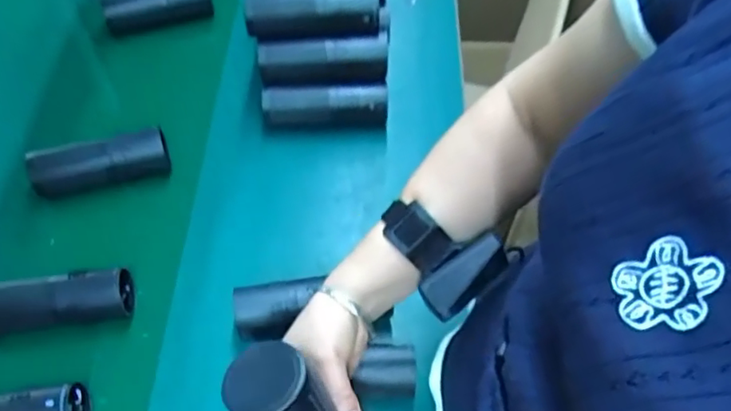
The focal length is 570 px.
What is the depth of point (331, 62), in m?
0.693
